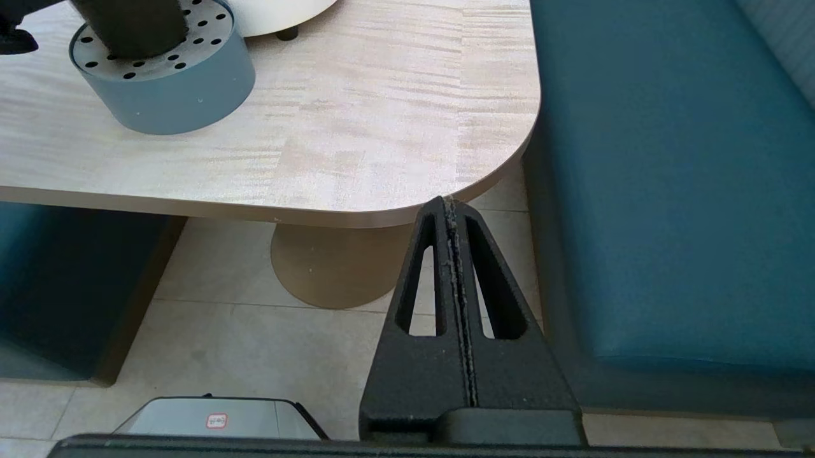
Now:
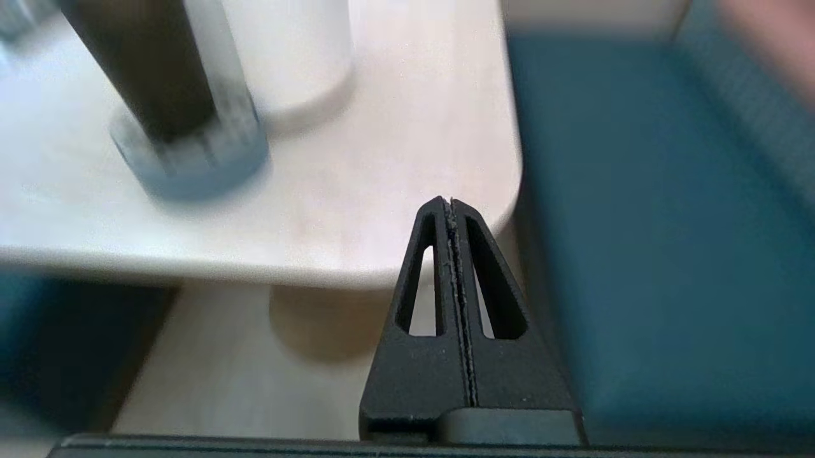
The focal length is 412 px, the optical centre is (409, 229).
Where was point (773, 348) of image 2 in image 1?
[789, 291]
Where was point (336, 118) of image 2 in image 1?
[329, 37]
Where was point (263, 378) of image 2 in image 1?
[267, 320]
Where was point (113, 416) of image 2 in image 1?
[122, 356]
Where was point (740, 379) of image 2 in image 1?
[752, 322]
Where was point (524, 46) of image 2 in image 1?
out of view
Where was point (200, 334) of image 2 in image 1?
[202, 278]
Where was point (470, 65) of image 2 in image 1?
out of view
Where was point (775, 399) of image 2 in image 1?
[786, 342]
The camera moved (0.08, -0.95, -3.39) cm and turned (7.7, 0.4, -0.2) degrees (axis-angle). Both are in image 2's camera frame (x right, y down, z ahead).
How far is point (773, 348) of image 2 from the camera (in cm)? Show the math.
In image 1: (789, 291)
Lens distortion: small
Without the rotation = (789, 291) rotated by (-7.7, -0.4, 0.2) degrees = (795, 350)
Disparity in x = 795 - 773 = 22 px
Pixels from centre = 795 - 409 = 386 px
Depth = (focal length * move right - pixels from centre * move ahead) / disparity = (412 * 0.08 - 386 * (-3.39)) / 22 = (32.96 - (-1308.54)) / 22 = 1341.5 / 22 = 61.0 cm
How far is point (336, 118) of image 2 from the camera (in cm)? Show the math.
In image 1: (329, 37)
Lens distortion: small
Without the rotation = (329, 37) rotated by (-7.7, -0.4, 0.2) degrees = (331, 100)
Disparity in y = 100 - 118 = -18 px
Pixels from centre = 100 - 229 = -129 px
Depth = (focal length * move down - pixels from centre * move ahead) / disparity = (412 * (-0.95) - (-129) * (-3.39)) / (-18) = (-391.4 - 437.31) / (-18) = -828.71 / (-18) = 46.0 cm
